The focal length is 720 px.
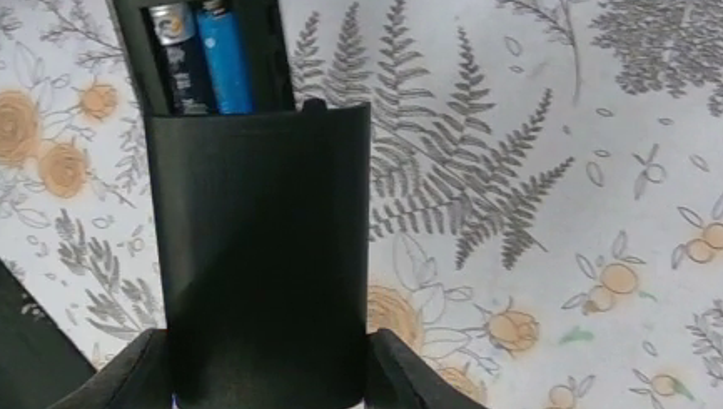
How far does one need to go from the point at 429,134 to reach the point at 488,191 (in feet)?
0.11

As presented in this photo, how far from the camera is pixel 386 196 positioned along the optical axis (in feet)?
1.02

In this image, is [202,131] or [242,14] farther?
[242,14]

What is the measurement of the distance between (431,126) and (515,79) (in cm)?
3.7

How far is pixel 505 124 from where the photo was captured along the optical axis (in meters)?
0.30

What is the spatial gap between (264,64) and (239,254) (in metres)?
0.06

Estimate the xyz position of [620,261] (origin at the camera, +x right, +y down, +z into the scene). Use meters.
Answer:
(0.097, 0.022, 0.288)

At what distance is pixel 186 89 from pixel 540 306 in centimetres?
18.3

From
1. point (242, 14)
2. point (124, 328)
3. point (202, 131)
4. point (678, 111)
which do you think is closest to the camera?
point (202, 131)

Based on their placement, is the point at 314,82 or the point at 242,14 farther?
the point at 314,82

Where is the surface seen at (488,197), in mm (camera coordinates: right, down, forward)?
(50, -2, 301)

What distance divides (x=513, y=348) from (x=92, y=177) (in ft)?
0.69

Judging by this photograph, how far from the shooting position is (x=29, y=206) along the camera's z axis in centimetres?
35.4

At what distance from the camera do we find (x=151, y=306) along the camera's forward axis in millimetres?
335

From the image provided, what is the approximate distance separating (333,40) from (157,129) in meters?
0.21

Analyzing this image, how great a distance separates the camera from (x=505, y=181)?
0.30m

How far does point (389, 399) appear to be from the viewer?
114mm

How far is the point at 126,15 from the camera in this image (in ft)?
0.52

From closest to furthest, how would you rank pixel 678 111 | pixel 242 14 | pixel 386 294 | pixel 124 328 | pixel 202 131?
pixel 202 131 < pixel 242 14 < pixel 678 111 < pixel 386 294 < pixel 124 328

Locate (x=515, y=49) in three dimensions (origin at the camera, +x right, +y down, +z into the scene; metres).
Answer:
(0.059, -0.061, 0.300)

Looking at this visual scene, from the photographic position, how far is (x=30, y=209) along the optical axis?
0.35m

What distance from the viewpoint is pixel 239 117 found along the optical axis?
0.387 ft

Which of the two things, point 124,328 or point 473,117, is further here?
point 124,328
